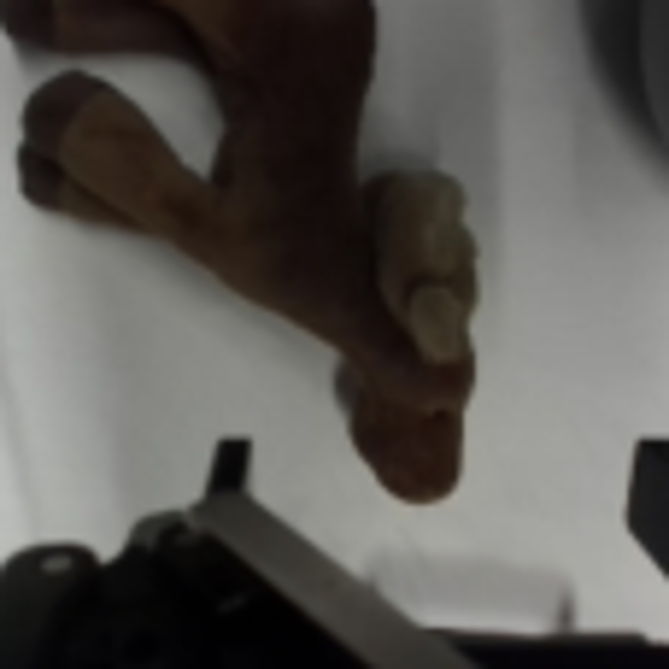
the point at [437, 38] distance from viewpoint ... 10.8 in
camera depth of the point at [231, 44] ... 9.1 in
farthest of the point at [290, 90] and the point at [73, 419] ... The point at [73, 419]
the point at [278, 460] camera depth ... 12.2 in
